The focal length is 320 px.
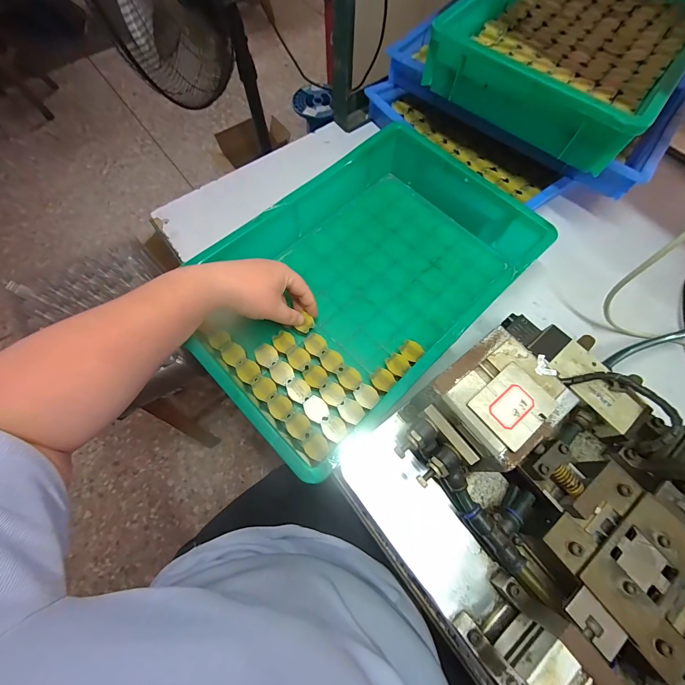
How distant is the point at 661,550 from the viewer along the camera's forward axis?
0.26 m

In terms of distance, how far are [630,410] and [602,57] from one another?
1.655 ft

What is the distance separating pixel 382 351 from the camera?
1.398 ft

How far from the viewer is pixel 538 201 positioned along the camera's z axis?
0.47 meters

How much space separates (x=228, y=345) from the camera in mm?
401

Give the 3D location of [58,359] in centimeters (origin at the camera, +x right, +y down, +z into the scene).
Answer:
(-22.8, 1.4, 25.4)

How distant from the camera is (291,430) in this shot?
36.6 centimetres

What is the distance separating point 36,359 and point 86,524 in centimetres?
106.2

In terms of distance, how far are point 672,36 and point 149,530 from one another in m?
1.59

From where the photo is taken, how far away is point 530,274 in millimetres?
482

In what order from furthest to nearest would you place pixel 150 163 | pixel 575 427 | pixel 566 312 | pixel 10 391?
pixel 150 163
pixel 566 312
pixel 575 427
pixel 10 391

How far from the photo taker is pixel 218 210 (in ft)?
1.72

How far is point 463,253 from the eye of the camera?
48.6 centimetres

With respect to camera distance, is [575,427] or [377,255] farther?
[377,255]

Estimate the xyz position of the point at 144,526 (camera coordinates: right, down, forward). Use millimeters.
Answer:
(-623, 576, 992)

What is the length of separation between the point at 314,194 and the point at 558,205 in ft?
1.34

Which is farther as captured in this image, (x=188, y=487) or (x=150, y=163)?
(x=150, y=163)

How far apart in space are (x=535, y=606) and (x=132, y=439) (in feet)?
3.93

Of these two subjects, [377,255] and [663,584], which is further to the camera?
[377,255]

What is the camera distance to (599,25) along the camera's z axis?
48.8 centimetres

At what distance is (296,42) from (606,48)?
1956mm

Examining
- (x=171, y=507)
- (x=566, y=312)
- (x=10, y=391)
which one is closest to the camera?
(x=10, y=391)

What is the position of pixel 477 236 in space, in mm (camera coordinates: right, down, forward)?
(210, -165, 491)
